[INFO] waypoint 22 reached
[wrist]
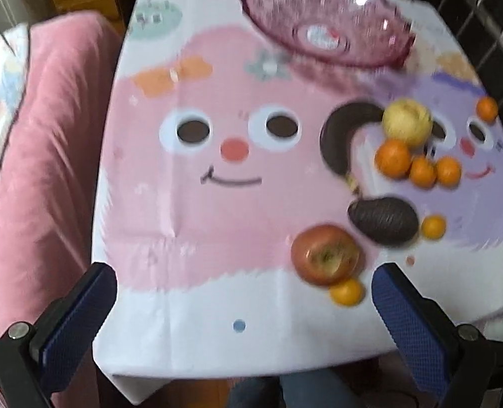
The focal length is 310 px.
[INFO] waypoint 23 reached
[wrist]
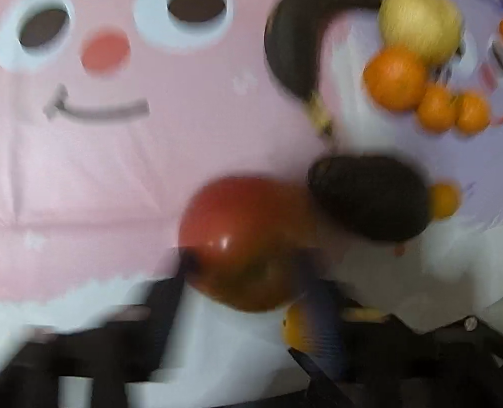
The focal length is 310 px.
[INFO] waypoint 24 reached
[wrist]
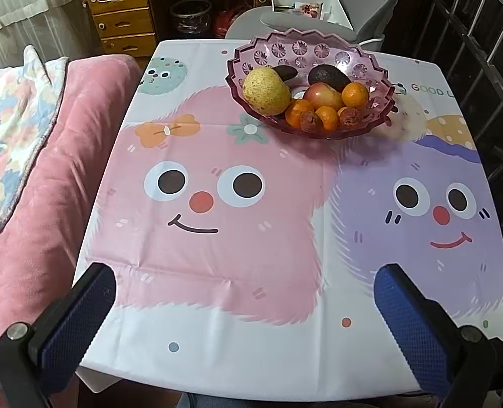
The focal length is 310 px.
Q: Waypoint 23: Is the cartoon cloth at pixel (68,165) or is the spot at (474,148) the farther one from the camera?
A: Of the two, the cartoon cloth at pixel (68,165) and the spot at (474,148), the farther is the spot at (474,148).
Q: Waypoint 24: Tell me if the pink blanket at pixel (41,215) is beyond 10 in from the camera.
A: Yes.
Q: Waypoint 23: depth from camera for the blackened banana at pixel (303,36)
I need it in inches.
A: As far as I can tell, the blackened banana at pixel (303,36) is 6.7 in from the camera.
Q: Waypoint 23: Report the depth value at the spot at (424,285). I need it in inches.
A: Relative to the camera, the spot at (424,285) sits at a depth of 9.0 in.
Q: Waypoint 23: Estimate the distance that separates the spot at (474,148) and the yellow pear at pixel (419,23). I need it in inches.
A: The yellow pear at pixel (419,23) lies at a distance from the spot at (474,148) of about 5.7 in.
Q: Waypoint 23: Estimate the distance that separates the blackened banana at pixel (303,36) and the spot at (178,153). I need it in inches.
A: The vector from the blackened banana at pixel (303,36) to the spot at (178,153) has a length of 4.3 in.
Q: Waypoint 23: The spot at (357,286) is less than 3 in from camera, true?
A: No.
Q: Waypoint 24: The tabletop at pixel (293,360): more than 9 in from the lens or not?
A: Yes.
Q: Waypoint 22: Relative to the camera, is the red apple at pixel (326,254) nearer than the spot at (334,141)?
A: Yes.
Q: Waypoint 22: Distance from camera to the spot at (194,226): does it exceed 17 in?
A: No.
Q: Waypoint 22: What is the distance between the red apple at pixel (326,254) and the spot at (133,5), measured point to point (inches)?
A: A straight line from the red apple at pixel (326,254) to the spot at (133,5) would be 65.2 in long.
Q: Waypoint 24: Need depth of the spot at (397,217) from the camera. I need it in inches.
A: The depth of the spot at (397,217) is 16.6 in.
